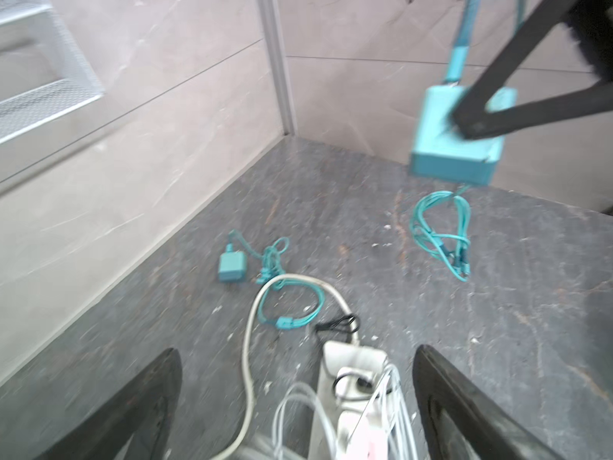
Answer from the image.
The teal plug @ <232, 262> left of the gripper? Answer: Yes.
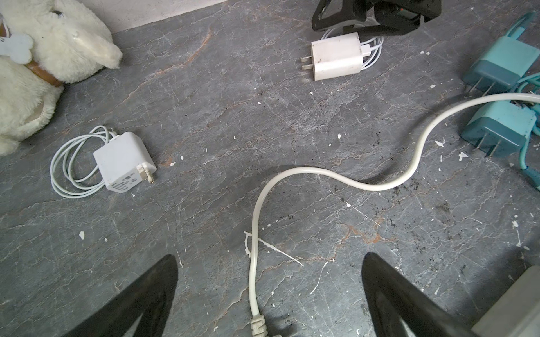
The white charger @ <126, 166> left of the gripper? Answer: Yes.
